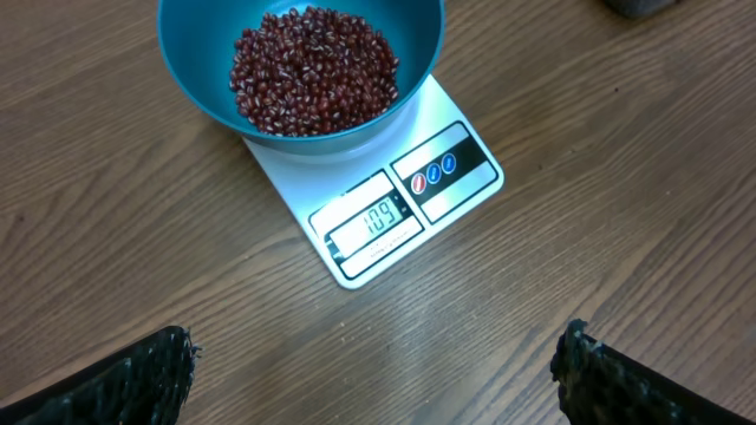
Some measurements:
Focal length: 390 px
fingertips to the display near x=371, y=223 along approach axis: 178 mm
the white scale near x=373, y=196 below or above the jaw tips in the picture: above
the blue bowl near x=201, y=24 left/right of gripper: left
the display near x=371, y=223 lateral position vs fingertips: 6 mm to the left
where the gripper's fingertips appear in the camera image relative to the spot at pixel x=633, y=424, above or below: above
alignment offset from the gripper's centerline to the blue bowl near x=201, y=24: 116 mm to the left / 74 mm up
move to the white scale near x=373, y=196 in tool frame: 4 mm to the left / 41 mm down / 189 mm forward
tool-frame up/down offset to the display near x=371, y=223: 58 mm down
